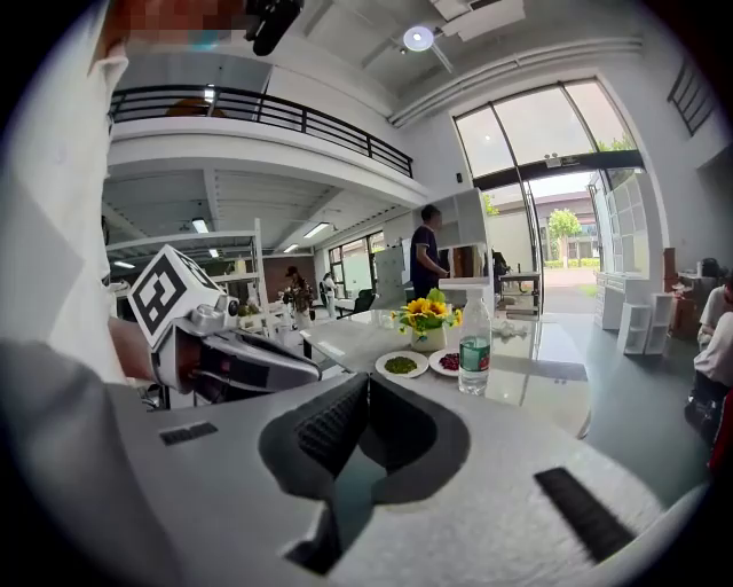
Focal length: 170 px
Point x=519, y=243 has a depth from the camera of 264.5 cm.
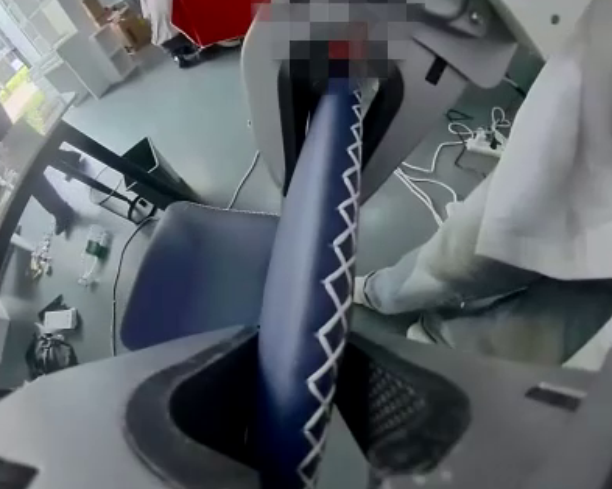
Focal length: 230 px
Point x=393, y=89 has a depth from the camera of 8.8 cm.
